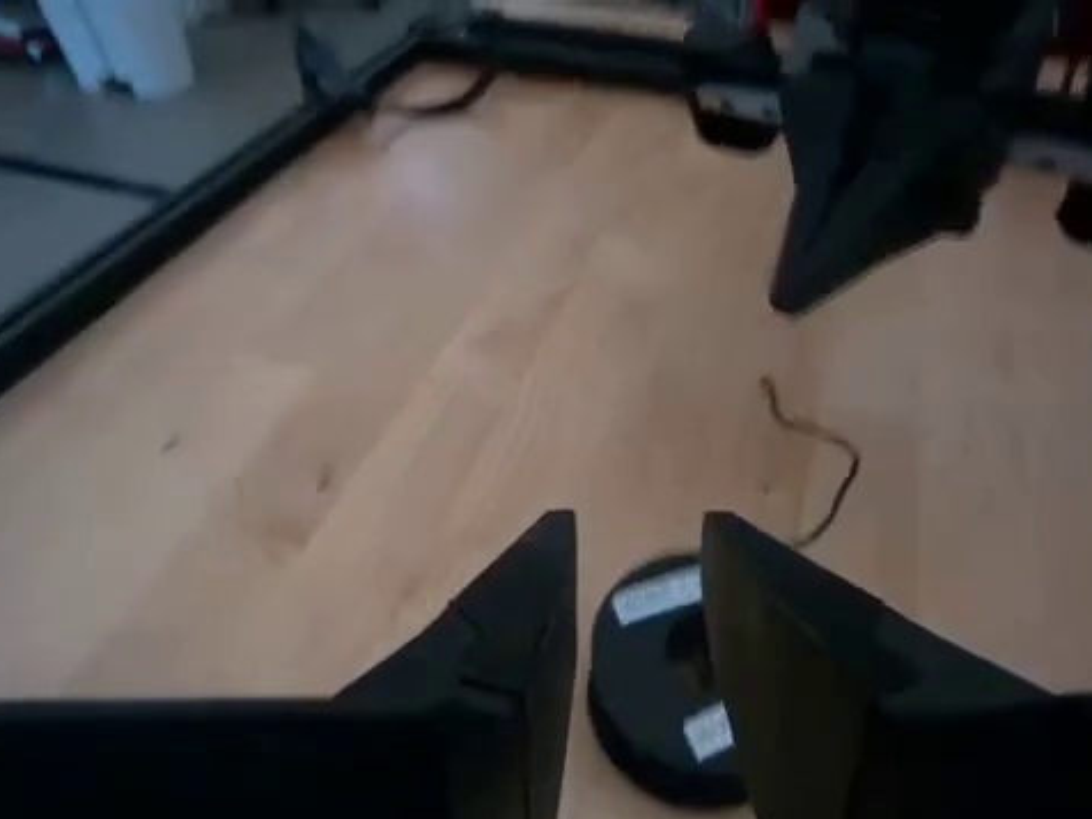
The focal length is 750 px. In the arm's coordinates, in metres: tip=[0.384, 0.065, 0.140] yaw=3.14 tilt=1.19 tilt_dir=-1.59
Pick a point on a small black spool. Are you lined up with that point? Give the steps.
Small black spool: pixel (652, 687)
Going straight down, the gripper lands: below the picture
Offset right in the picture ≈ 0.015 m
Offset up in the picture ≈ 0.037 m
Picture right, in the arm's axes = (cos(yaw), sin(yaw)) = (cos(3.14), sin(3.14)) = (-1.000, 0.002)
Picture up, in the arm's axes = (-sin(yaw), cos(yaw)) = (-0.002, -1.000)
Move = offset right × picture right + offset up × picture up = 0.015 × (-1.000, 0.002) + 0.037 × (-0.002, -1.000) = (-0.015, -0.037) m
Target = tip + move = (0.384, 0.065) + (-0.015, -0.037) = (0.369, 0.028) m
Length of the move = √((-0.015)² + (-0.037)²) = 0.040 m
Lined up (within 0.02 m)? 0.040 ≥ 0.02, so no
